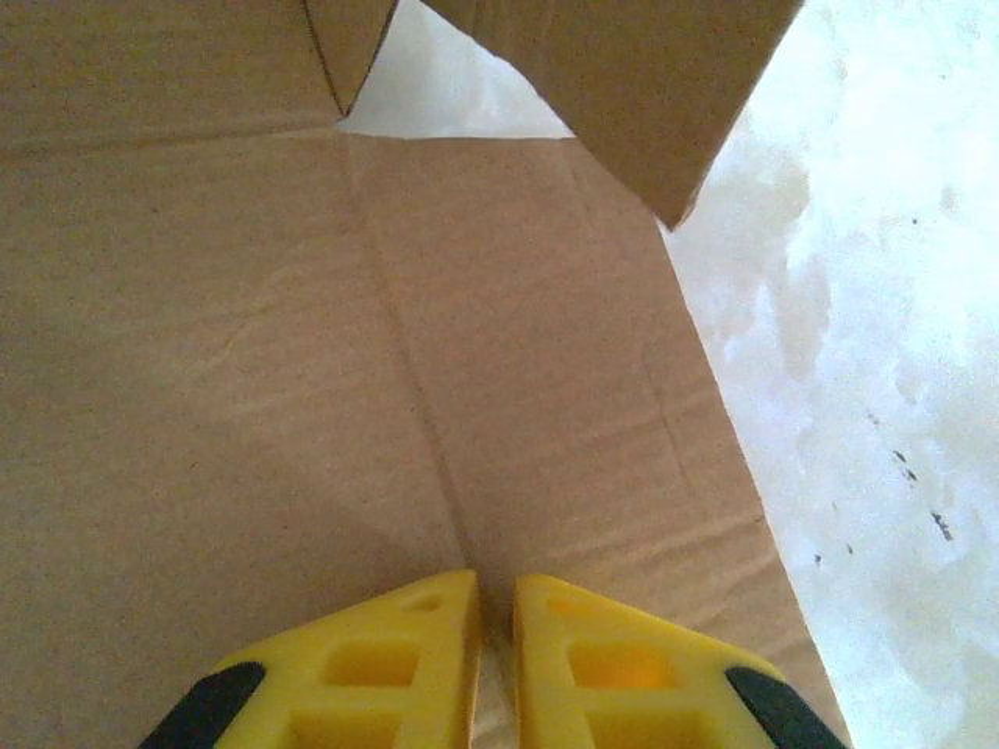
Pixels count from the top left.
[INFO] gripper advance needed to reach the brown cardboard box near (323, 367) (metres): 0.021
[INFO] the brown cardboard box near (323, 367) side-to-side offset from the jaws (metres): left by 0.028
[INFO] gripper-frame up/down to the brown cardboard box near (323, 367) (metres): up by 0.030
